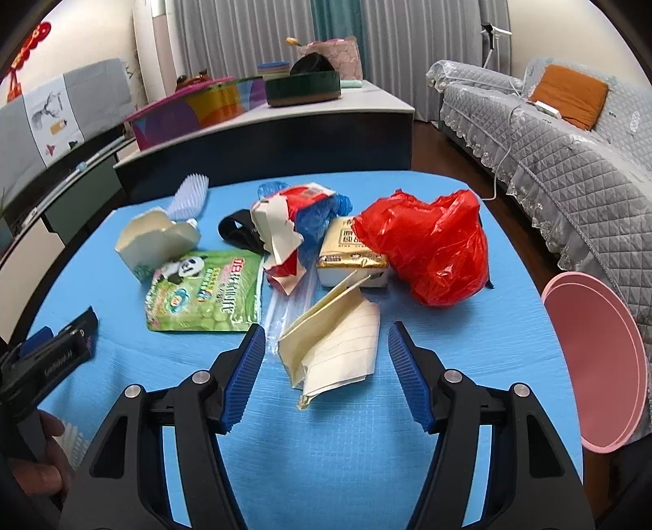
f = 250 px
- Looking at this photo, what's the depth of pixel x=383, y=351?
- 16.0 cm
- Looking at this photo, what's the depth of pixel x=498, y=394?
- 6.4 cm
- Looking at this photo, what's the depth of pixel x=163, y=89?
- 122.3 cm
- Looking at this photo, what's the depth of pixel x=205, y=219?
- 30.7 cm
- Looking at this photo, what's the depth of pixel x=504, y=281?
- 18.6 cm
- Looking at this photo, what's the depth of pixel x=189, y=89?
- 27.9 cm
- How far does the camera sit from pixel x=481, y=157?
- 91.2 cm
